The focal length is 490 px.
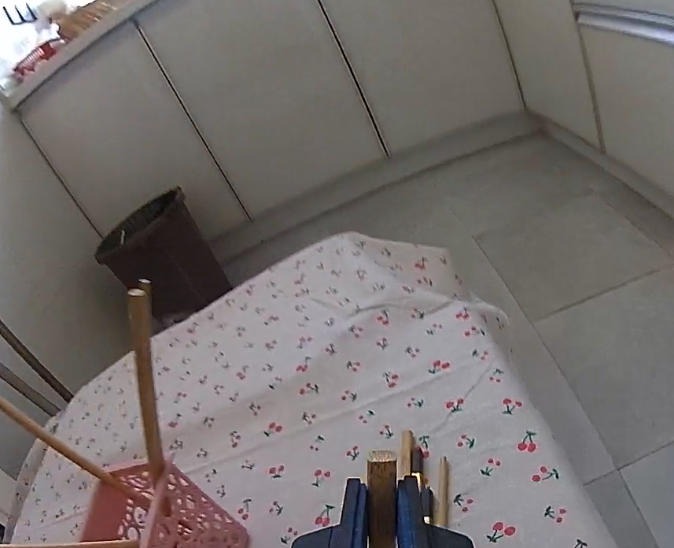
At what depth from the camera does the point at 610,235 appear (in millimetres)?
801

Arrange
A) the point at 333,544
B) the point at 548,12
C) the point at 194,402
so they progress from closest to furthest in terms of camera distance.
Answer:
the point at 333,544 < the point at 194,402 < the point at 548,12

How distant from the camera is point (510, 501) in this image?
0.257 m

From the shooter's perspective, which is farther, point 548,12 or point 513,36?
point 513,36

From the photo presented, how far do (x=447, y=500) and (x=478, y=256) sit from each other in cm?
68.9

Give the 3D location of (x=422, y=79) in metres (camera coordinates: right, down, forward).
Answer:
(0.201, -0.501, 1.148)

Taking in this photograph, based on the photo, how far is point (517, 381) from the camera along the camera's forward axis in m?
0.338

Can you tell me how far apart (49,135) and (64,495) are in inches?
39.23

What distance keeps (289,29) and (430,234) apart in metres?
0.597

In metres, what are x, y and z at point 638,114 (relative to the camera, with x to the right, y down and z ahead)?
(0.495, -0.301, 0.685)

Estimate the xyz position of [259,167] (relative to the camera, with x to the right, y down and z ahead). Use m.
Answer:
(-0.200, -0.280, 1.232)

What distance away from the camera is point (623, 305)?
65.9cm

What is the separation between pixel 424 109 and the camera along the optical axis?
1.191m

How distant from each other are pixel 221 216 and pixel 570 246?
0.877 metres

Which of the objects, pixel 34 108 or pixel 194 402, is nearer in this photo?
pixel 194 402

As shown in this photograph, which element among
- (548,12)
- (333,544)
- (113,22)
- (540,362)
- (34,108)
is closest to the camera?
(333,544)

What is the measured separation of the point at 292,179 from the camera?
1260 millimetres

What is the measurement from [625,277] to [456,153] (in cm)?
66.8

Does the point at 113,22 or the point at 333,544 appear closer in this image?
the point at 333,544

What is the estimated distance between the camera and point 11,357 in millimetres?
769

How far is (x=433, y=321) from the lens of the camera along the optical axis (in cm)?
42.3

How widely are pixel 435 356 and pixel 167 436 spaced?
0.274m

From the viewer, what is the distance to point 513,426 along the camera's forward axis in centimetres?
30.1
